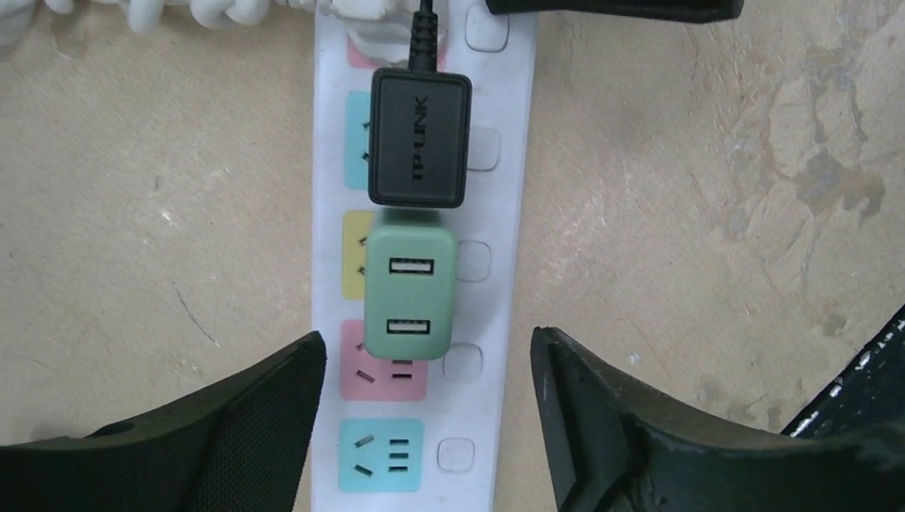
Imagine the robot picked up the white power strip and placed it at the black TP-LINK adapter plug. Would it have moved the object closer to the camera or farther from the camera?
Closer.
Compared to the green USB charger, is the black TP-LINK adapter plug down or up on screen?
Up.
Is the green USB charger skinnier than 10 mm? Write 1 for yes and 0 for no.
0
